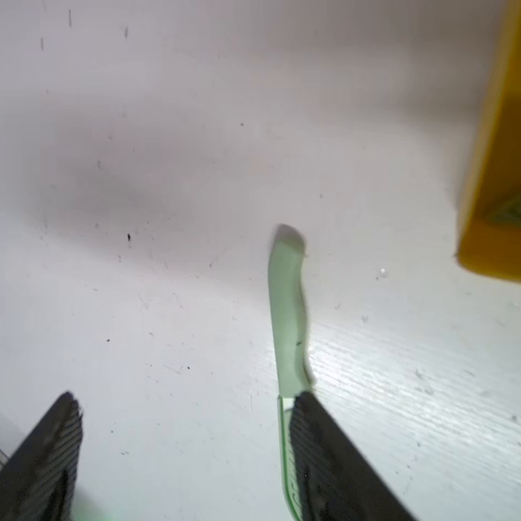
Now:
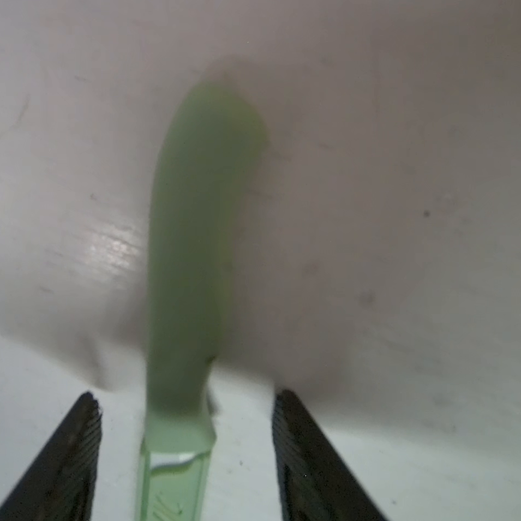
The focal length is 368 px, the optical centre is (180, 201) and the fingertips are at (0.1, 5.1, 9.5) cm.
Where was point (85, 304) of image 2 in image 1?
[251, 324]
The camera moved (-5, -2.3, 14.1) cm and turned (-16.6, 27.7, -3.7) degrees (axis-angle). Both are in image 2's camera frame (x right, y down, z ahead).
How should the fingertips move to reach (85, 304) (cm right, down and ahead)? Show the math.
Same point in image 1: (251, 324)
Lens distortion: small, but non-square pixels can throw off triangulation
Depth by eye ≈ 9.3 cm
Right of the camera ≈ -2.4 cm
Down from the camera ≈ 2.4 cm
Offset = (right, down, depth) - fingertips = (-2.4, 2.4, 9.3) - (0.1, 5.1, 9.5) = (-2.5, -2.7, -0.2) cm
Between the fingers? no
